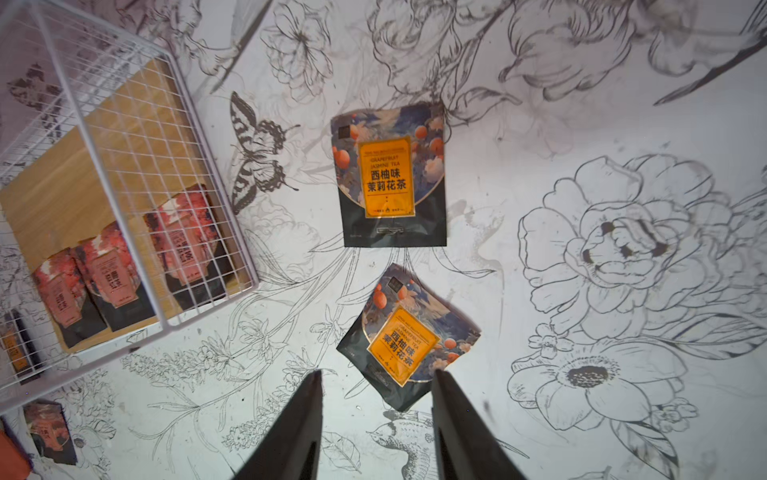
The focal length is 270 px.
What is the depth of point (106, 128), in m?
0.24
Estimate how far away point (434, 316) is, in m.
0.19
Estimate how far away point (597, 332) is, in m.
0.17
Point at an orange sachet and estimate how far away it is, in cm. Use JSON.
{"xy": [409, 341], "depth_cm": 19.9}
